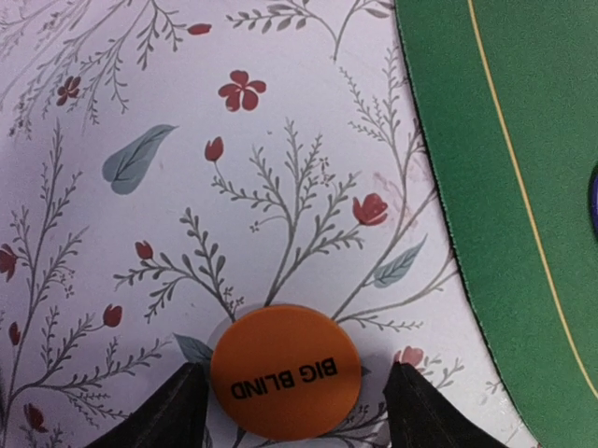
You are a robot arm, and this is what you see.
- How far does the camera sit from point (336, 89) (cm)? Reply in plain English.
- The camera sees point (336, 89) at a depth of 10.4 centimetres.
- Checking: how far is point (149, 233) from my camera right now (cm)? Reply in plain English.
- From the look of it, point (149, 233) is 10.0 centimetres from the camera.
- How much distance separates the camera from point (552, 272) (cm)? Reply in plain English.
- Point (552, 272) sits 9.5 centimetres from the camera.
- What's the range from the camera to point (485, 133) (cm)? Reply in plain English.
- Point (485, 133) sits 10.0 centimetres from the camera.
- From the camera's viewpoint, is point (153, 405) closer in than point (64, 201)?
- Yes
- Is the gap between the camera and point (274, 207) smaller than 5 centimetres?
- No
